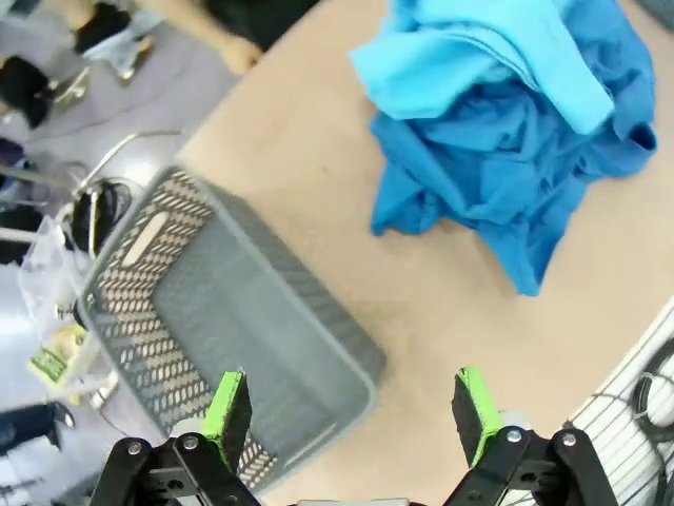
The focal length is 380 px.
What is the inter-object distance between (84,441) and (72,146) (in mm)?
1752

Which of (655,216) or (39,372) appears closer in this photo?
(655,216)

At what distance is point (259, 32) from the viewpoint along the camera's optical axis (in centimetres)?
61.3

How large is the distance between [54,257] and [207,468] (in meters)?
2.324

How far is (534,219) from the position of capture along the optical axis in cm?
35.2

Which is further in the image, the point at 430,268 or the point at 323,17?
the point at 323,17

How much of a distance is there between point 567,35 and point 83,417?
249.9cm

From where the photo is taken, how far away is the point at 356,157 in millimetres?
428

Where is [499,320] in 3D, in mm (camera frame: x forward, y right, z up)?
(378, 170, -71)

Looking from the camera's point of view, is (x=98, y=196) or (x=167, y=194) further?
(x=98, y=196)

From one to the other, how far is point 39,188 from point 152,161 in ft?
3.628

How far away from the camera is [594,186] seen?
0.355 metres

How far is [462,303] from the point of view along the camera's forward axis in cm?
39.0

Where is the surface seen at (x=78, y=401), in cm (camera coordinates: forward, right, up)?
(168.8, -147.7, -83.2)

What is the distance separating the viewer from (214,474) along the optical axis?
0.258ft

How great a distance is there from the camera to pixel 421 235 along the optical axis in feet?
1.327

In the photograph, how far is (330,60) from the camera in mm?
445
